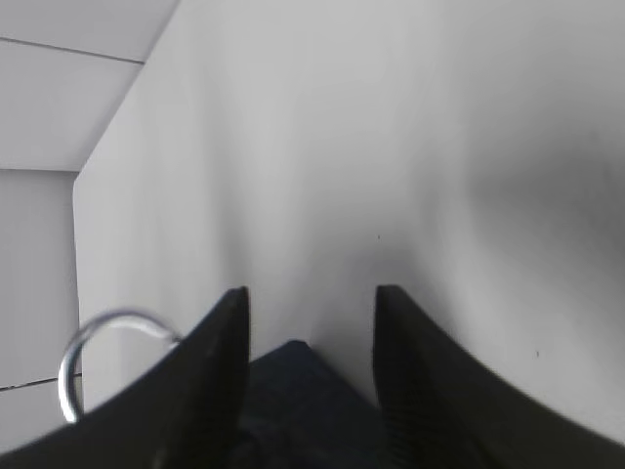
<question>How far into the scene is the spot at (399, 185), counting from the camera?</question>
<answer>roughly 18.2 centimetres</answer>
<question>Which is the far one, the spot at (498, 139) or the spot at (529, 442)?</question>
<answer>the spot at (498, 139)</answer>
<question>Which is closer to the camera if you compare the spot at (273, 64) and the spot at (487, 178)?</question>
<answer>the spot at (487, 178)</answer>
